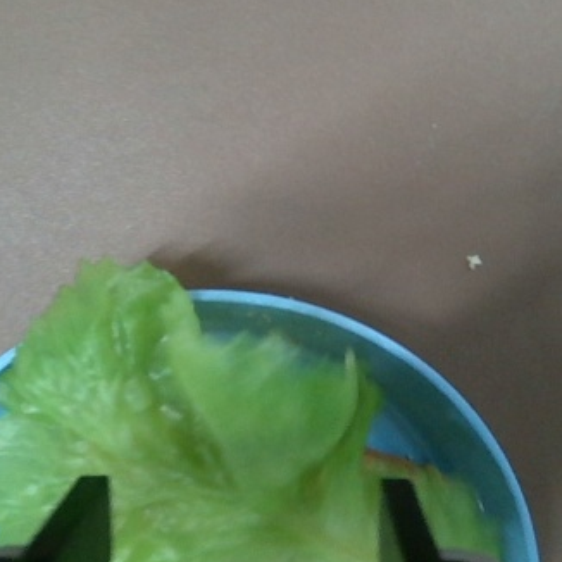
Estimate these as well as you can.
- Left or right: where is the lettuce at (206, 473) relative to the jaws?
- Left.
- Could you estimate how far the lettuce at (206, 473) is from the camera?
- 0.173 meters.
- State the up/down offset of the lettuce at (206, 473) from the gripper's pointing line in the gripper's frame.
- Up 0.006 meters.
